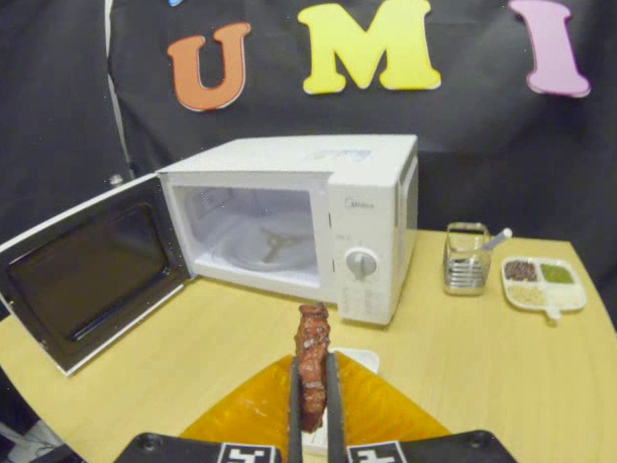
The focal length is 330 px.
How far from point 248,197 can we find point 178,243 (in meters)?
0.24

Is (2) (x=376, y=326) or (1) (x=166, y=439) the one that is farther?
(2) (x=376, y=326)

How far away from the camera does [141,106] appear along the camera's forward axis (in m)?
0.91

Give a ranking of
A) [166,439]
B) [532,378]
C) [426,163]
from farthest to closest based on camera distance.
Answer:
1. [426,163]
2. [532,378]
3. [166,439]

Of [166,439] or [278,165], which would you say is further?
[278,165]

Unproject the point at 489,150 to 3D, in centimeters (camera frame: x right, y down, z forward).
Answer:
(41.9, -21.2, 63.8)

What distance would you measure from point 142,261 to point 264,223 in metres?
0.31

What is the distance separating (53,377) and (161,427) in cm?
25.4

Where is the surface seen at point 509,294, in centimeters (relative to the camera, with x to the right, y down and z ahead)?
(33.5, 11.9, 45.1)

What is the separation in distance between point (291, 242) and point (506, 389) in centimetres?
49.5

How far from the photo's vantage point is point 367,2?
0.59 metres

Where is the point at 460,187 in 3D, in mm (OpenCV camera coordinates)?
(367, -119, 706)

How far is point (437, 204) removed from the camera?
74.9 centimetres

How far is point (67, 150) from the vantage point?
89.3 cm

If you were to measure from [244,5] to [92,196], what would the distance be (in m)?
0.91

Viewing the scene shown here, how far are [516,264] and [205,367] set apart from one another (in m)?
0.58

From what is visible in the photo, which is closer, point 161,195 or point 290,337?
point 290,337

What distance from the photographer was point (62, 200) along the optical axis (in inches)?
35.50

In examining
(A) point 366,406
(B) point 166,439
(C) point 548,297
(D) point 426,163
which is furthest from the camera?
(D) point 426,163

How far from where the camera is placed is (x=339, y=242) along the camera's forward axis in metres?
0.40

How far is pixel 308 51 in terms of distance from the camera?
2.337 ft

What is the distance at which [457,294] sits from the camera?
1.623ft

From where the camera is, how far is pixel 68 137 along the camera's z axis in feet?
2.91
